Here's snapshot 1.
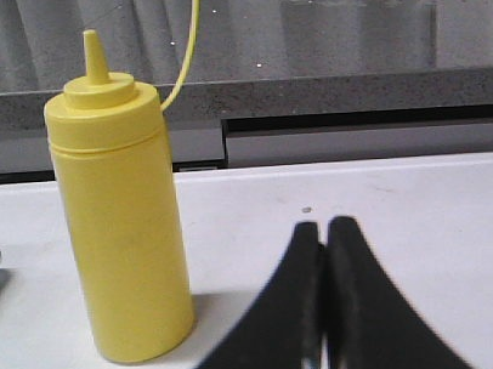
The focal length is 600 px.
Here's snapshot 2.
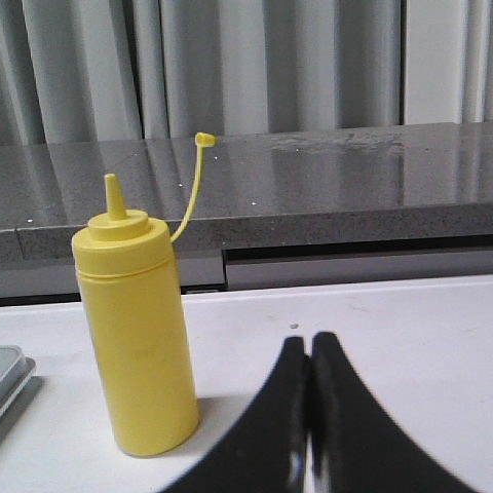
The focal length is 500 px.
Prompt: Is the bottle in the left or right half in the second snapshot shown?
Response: left

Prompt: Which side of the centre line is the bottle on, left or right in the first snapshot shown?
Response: left

